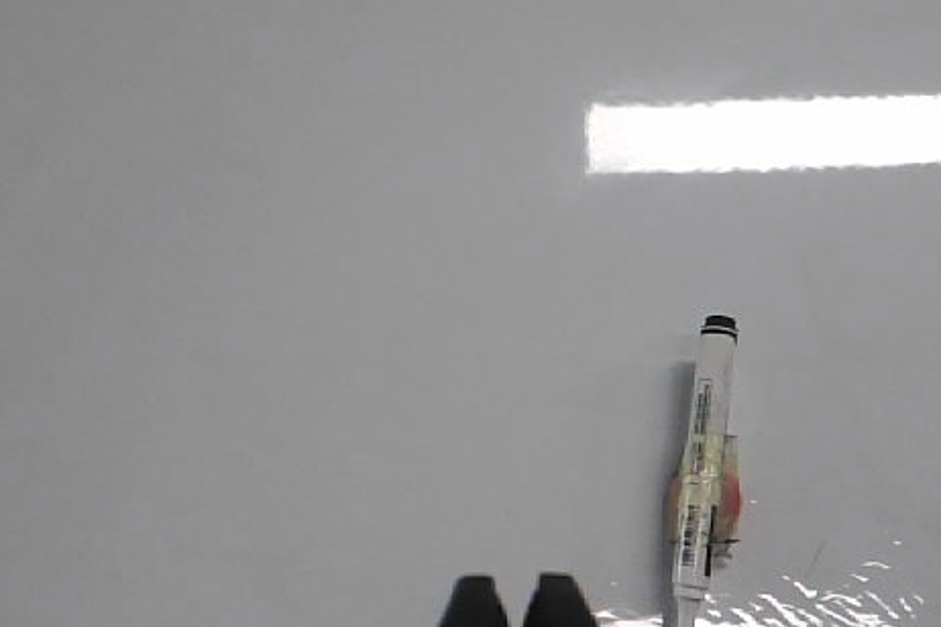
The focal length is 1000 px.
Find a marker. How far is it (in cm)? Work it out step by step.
Pixel: (703, 477)
Opposite edges: (699, 610), (720, 316)
Size in the image = sqrt((720 - 699)^2 + (610 - 316)^2) = 295 px
Real size: about 12.0 cm
Distance = focal length * real size / size in the image = 1000 * 12.0 / 295 = 40.7 cm
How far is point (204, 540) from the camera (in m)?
0.41
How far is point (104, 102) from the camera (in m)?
0.47
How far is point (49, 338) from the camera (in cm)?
43.9
